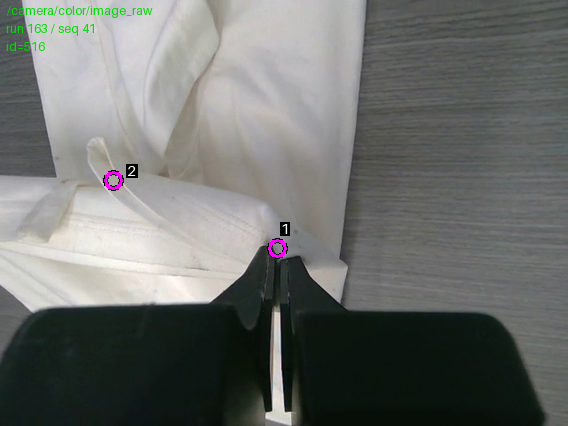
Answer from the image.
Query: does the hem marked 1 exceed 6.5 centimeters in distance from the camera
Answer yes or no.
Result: yes
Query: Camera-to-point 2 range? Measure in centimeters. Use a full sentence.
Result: The distance between the camera and point 2 comes out to 16.9 centimeters.
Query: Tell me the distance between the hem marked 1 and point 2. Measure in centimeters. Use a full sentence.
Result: The estimated distance from point 2 to the hem marked 1 is 9.2 centimeters.
